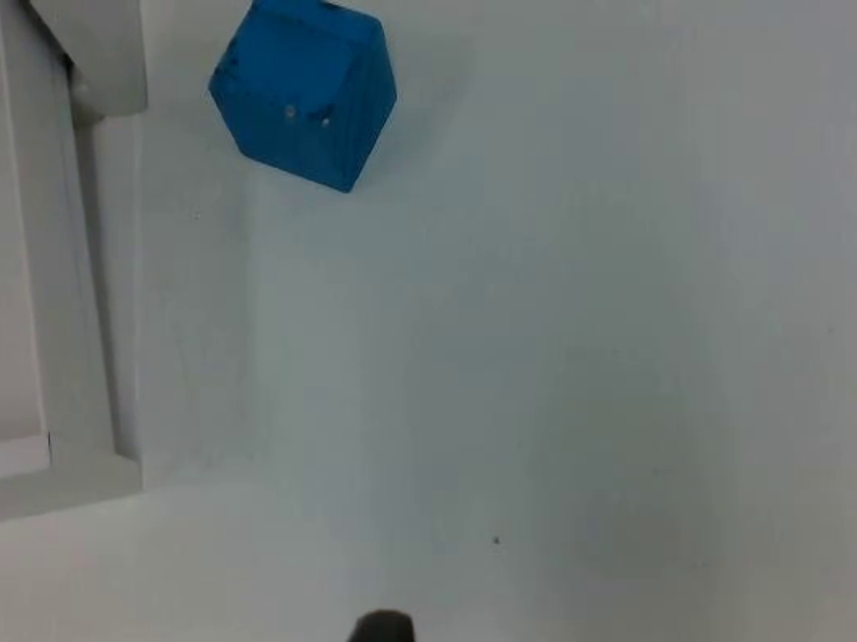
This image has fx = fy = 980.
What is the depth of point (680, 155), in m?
0.39
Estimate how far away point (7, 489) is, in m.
0.32
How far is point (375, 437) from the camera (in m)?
0.37
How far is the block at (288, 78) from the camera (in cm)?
38.6
